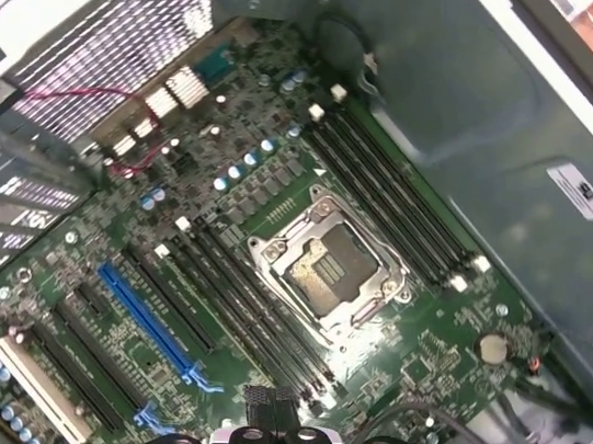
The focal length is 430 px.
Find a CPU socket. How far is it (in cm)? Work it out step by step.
Location: (327, 263)
Endpoints: (293, 222), (371, 317)
Span in the image = sqrt((371 - 293)**2 + (317 - 222)**2) = 123 px
True span ~ 8.5 cm
Distance = focal length * true span / span in the image = 430 * 8.5 / 123 = 29.7 cm
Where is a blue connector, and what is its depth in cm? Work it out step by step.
Location: (190, 372)
Endpoints: (99, 268), (210, 392)
Span in the image = sqrt((210 - 99)**2 + (392 - 268)**2) = 166 px
True span ~ 11.0 cm
Distance = focal length * true span / span in the image = 430 * 11.0 / 166 = 28.5 cm
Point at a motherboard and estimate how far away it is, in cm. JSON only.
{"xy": [277, 251], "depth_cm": 29.4}
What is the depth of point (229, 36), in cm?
28.6
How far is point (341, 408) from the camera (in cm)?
29.8
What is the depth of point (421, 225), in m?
0.302
